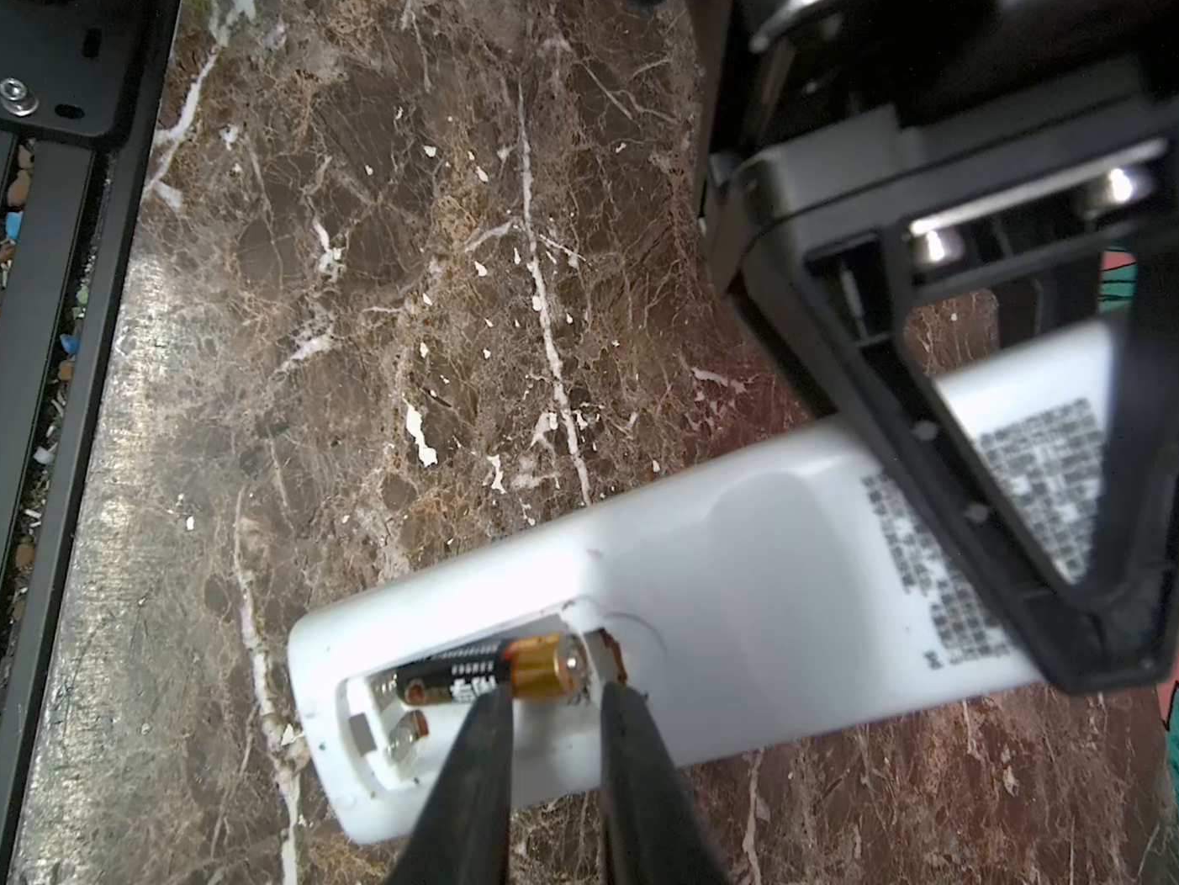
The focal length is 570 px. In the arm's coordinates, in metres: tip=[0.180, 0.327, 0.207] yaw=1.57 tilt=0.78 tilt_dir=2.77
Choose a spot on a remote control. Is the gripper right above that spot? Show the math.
Remote control: at (758, 574)
Going straight down, the gripper lands at: (536, 713)
Error right in the image ≈ 0.041 m
Error up in the image ≈ 0.021 m
Image right, in the arm's axes = (cos(yaw), sin(yaw)) = (cos(1.57), sin(1.57)) = (0.001, 1.000)
Image up, in the arm's axes = (-sin(yaw), cos(yaw)) = (-1.000, 0.001)
Move = error right * image right + error up * image up = 0.041 * (0.001, 1.000) + 0.021 * (-1.000, 0.001) = (-0.021, 0.041) m
Target = tip + move = (0.180, 0.327) + (-0.021, 0.041) = (0.159, 0.368) m
Length of the move = sqrt((-0.021)^2 + 0.041^2) = 0.046 m
Lined up (within 0.02 m)? 0.046 >= 0.02, so no
